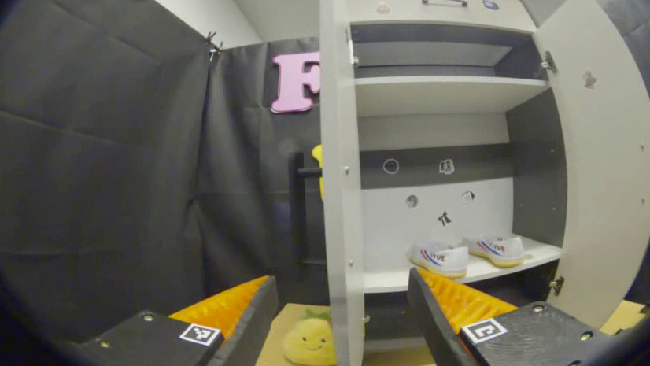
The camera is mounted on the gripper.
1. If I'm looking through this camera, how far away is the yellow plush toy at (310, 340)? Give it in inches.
22 inches.
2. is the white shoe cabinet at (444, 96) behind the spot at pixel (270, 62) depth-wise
No
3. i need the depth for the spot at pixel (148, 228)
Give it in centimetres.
Somewhere near 78 centimetres.
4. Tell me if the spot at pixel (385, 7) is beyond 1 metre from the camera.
No
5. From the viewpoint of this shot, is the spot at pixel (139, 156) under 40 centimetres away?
No
